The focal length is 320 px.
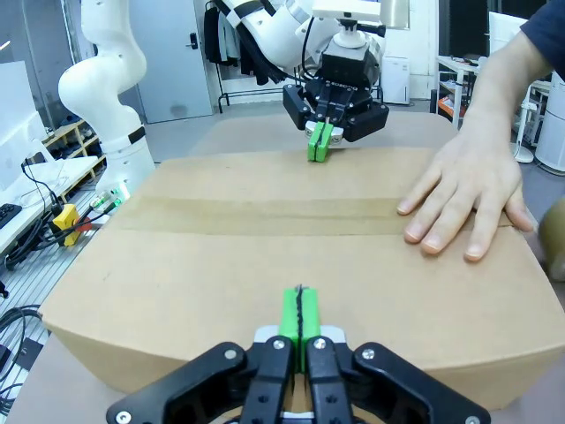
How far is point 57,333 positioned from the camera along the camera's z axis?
0.161 metres

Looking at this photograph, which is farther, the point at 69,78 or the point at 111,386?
the point at 69,78

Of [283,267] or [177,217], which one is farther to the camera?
[177,217]

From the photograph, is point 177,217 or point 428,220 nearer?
point 428,220

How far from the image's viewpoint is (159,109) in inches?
147.83

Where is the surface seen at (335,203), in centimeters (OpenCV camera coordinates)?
(4.3, -1.3, 25.5)

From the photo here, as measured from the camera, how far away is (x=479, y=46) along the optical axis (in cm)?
306.4

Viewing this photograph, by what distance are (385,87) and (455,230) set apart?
3.742 metres

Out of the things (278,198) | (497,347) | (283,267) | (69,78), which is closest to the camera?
(497,347)

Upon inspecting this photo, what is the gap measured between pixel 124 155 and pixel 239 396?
69.0cm

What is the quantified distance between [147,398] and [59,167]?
1.188m

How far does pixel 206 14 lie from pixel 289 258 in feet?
12.676

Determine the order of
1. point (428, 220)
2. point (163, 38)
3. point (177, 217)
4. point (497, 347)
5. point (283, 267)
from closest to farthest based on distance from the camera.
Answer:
point (497, 347) < point (283, 267) < point (428, 220) < point (177, 217) < point (163, 38)

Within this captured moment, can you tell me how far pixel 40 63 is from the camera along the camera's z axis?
221.0 centimetres

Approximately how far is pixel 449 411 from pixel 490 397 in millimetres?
125

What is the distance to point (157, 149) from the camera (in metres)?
3.076

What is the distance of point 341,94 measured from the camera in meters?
0.337

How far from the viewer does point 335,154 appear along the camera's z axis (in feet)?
1.085

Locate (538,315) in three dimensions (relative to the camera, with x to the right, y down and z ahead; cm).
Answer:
(14.0, 5.2, 12.6)

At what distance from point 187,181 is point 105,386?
0.221 metres

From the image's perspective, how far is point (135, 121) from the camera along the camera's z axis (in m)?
0.654

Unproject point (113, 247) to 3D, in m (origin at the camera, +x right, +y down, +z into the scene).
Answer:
(-0.127, 0.021, 0.213)

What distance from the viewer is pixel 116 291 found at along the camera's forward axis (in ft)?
0.580
